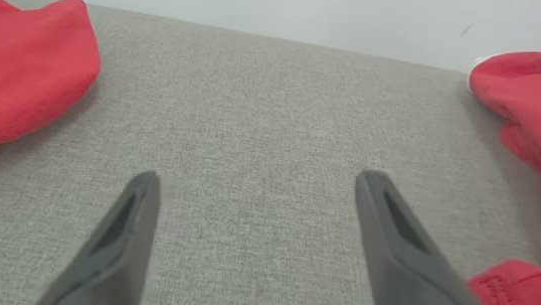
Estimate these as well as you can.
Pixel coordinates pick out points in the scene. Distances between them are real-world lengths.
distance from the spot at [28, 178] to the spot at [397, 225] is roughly 19.3 cm
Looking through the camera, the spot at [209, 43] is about 39.9 cm away.
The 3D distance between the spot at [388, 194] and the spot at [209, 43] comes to 32.4 cm.
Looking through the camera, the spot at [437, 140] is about 32.1 cm away.
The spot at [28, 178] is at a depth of 22.5 cm.
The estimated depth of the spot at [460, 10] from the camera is 59.9 cm.
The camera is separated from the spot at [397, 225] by 9.3 cm.
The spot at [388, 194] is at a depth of 9.9 cm.
